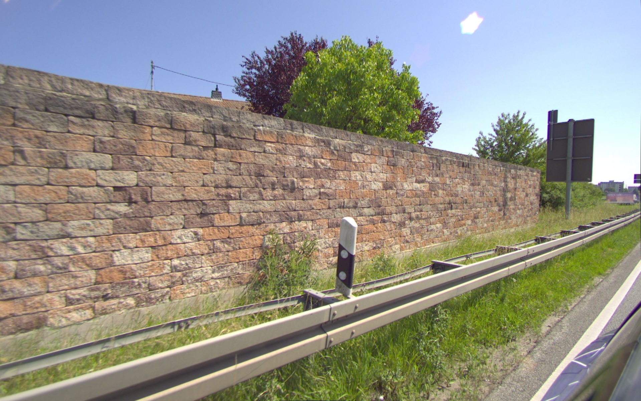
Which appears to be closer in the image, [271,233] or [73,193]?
[73,193]

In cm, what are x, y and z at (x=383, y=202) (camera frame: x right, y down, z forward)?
(127, 10, 624)

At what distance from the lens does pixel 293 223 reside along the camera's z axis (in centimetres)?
479

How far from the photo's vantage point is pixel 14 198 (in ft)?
8.97

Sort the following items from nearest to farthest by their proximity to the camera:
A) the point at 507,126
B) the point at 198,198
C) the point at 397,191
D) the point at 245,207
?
1. the point at 198,198
2. the point at 245,207
3. the point at 397,191
4. the point at 507,126

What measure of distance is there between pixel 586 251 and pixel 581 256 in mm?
741

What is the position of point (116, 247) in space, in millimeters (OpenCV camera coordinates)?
(-1959, 482, 3253)

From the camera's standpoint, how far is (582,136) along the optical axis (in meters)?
16.1

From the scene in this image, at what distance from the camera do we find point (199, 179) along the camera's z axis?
3.80 metres

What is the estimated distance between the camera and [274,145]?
4504 millimetres

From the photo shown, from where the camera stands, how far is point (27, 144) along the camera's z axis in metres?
2.78

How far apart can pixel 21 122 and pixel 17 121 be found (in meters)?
0.02

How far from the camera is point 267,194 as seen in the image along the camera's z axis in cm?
446

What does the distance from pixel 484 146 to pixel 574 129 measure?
9456mm

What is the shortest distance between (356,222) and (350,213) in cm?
22

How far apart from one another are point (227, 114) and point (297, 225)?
70.8 inches

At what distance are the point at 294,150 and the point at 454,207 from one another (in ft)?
17.1

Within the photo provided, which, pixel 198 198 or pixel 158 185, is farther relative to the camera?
pixel 198 198

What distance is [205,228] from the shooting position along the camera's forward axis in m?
3.88

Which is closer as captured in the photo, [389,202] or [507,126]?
[389,202]

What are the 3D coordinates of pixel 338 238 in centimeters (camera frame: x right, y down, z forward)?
(36, 65, 546)

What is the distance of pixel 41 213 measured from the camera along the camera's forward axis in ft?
9.38

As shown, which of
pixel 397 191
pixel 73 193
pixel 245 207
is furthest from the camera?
pixel 397 191
